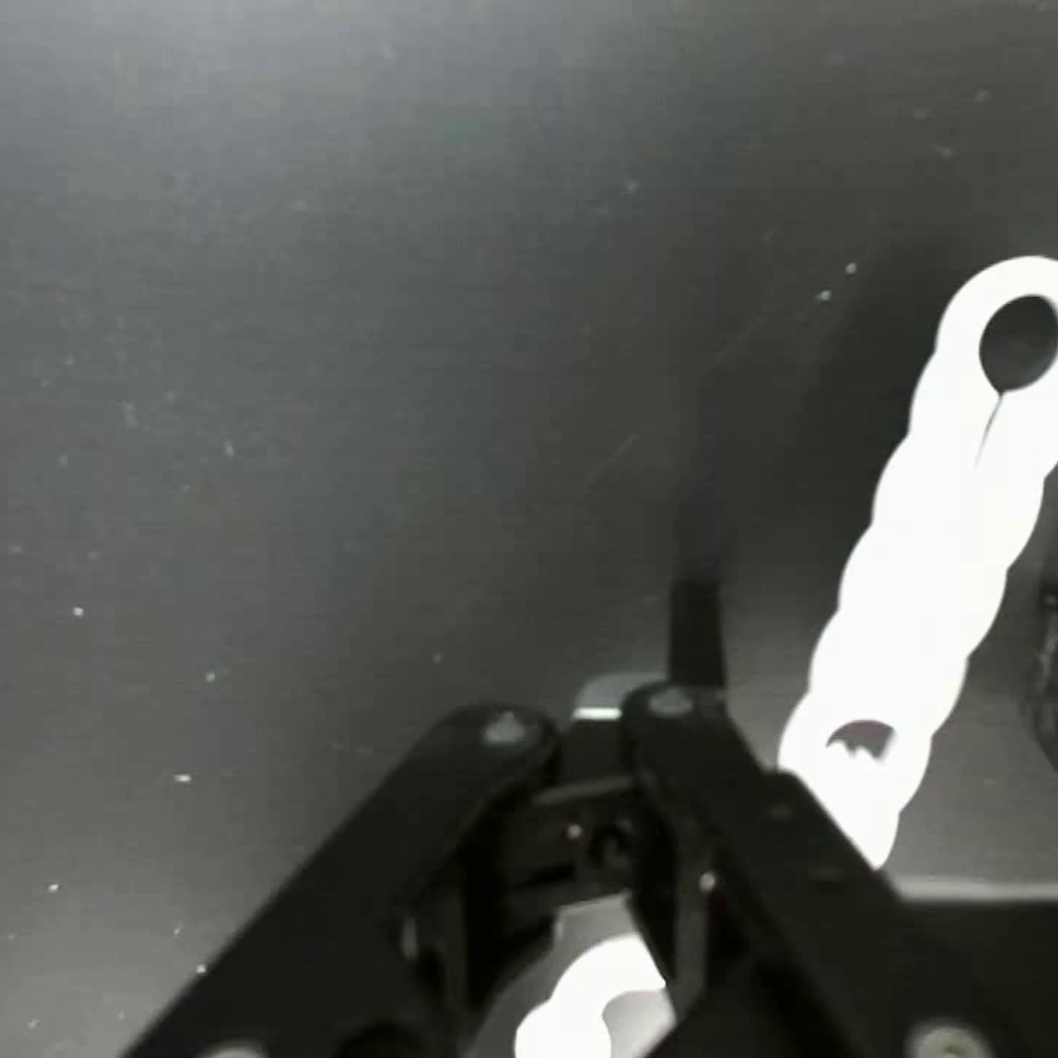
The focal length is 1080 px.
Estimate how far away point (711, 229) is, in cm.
15.1
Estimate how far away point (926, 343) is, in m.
0.157
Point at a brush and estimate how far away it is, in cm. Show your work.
Position in the image: (929, 573)
Edges: (870, 521), (1006, 579)
Span in pixels = sqrt((1006 - 870)**2 + (579 - 521)**2) = 148 px
Real span ~ 2.3 cm
Distance = focal length * real span / span in pixels = 1080 * 2.3 / 148 = 16.8 cm
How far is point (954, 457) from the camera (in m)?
0.160
